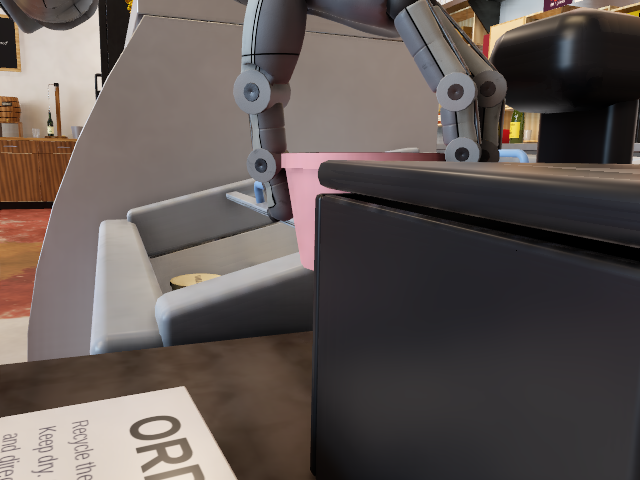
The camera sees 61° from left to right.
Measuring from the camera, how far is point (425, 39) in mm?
239

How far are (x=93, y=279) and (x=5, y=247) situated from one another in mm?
3978

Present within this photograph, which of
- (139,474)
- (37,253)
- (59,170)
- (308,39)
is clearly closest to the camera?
(139,474)

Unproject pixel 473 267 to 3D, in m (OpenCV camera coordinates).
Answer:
(0.032, 0.006, 0.111)

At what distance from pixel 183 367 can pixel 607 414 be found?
0.869 feet

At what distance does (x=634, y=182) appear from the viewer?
0.080 meters

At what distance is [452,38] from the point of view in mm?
258

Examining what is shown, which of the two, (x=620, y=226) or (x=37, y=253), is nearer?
(x=620, y=226)

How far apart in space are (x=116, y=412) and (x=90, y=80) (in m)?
8.156

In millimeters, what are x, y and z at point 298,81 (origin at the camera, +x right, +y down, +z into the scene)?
(-42, -309, 1055)

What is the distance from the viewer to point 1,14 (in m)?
6.912

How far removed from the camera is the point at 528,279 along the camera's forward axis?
0.317 feet

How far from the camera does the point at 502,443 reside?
0.105m

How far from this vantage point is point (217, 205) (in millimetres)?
953

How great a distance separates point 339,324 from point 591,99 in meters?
0.192

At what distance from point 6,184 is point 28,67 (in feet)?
5.359

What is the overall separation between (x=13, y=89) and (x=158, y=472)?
27.085ft

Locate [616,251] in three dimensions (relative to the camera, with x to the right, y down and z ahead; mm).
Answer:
(136, 5, 248)

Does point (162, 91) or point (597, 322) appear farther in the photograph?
point (162, 91)

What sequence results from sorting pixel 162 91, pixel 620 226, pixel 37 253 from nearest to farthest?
pixel 620 226
pixel 162 91
pixel 37 253

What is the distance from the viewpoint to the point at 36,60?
7.150 m

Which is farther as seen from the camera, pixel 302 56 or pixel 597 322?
pixel 302 56

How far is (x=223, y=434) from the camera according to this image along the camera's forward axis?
0.240 m
